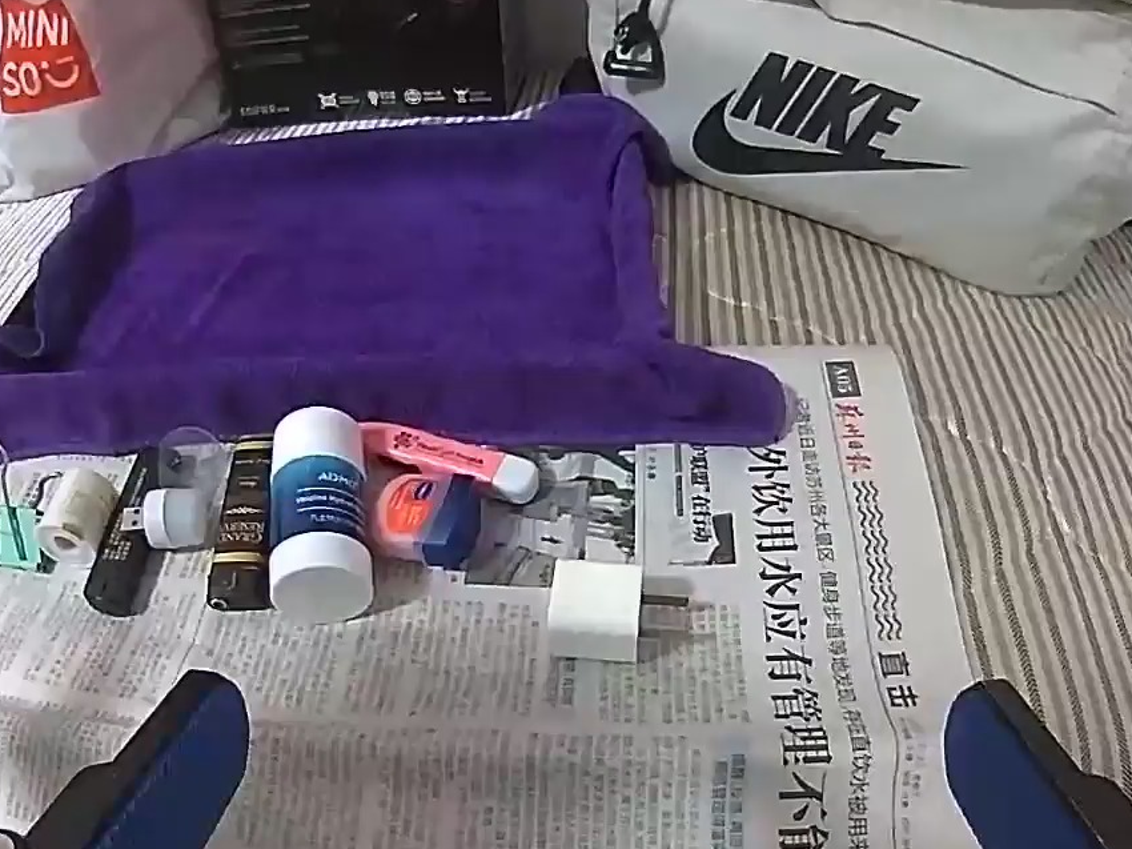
### Please state where the white charger plug is relative to the camera as three numbers (x, y, z) in millimetres, using axes x right, y forward, z up.
[0, 250, -52]

### Tell me the x, y and z of the pink tube as seen from the camera, in millimetres, with x right, y forward, z up.
[-57, 309, -6]

